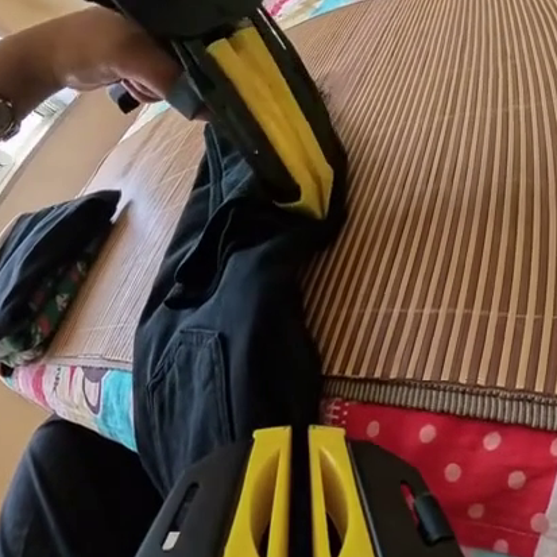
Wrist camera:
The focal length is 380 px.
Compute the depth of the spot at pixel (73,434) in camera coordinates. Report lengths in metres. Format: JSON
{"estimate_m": 0.481}
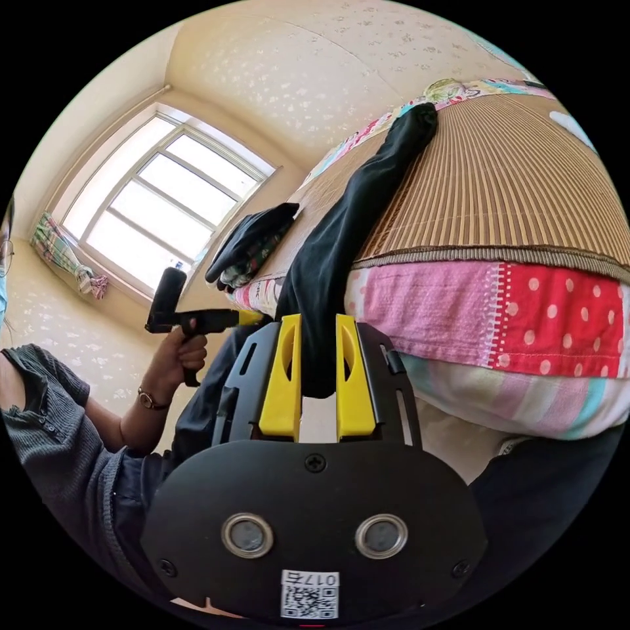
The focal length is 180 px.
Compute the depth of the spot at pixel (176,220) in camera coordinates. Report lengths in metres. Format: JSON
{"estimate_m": 1.373}
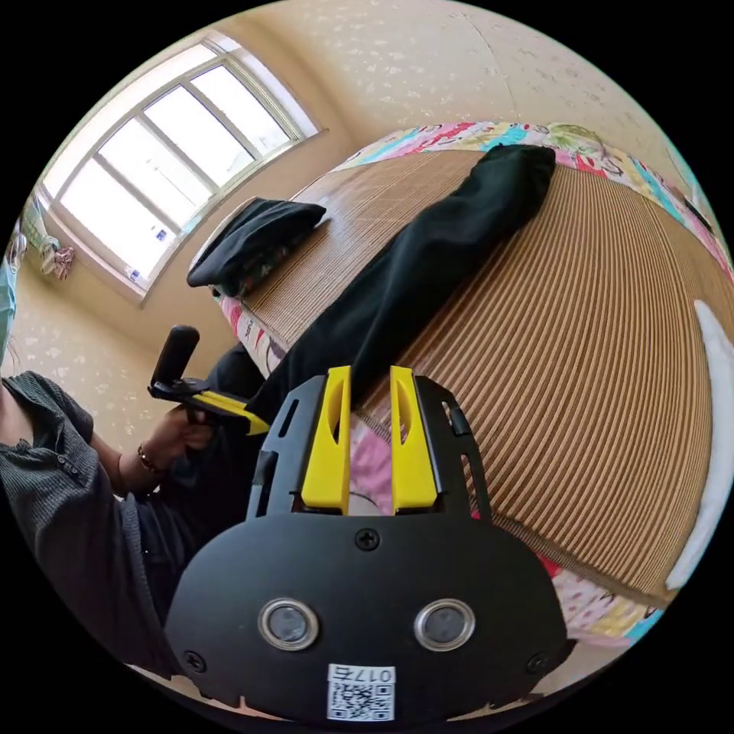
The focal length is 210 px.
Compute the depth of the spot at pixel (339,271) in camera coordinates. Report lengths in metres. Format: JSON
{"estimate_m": 0.362}
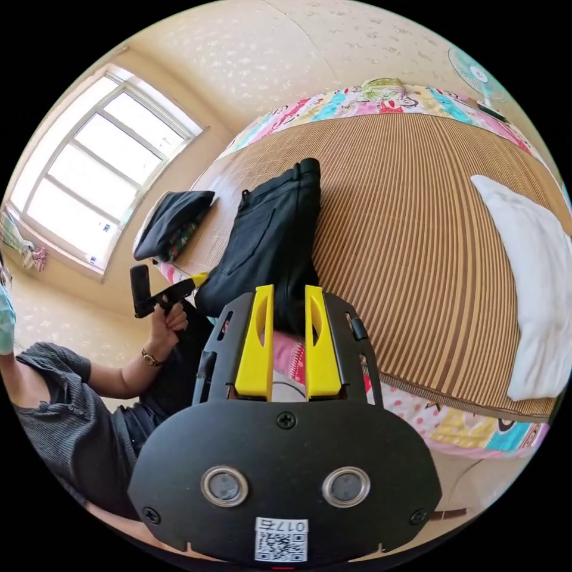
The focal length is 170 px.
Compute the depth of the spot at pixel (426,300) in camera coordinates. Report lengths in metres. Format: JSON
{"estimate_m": 0.173}
